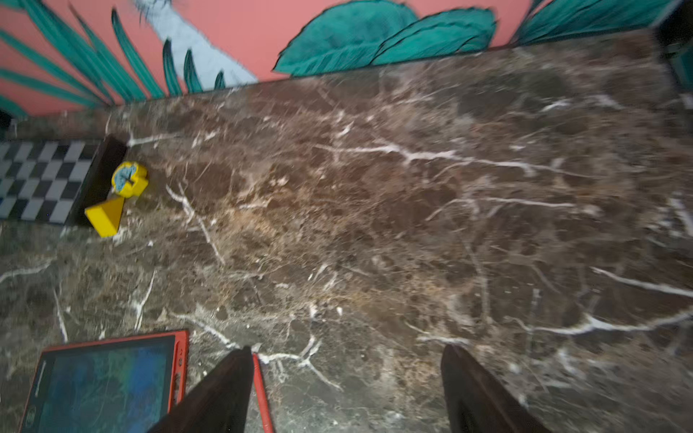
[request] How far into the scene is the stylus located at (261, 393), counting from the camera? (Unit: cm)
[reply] 25.4
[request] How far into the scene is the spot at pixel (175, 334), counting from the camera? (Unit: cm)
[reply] 29.1
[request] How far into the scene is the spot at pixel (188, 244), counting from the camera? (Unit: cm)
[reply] 33.2
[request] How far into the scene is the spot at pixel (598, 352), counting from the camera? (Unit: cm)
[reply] 21.1
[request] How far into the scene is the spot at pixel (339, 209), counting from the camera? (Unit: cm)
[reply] 30.4
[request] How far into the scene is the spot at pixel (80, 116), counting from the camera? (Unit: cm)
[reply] 48.5
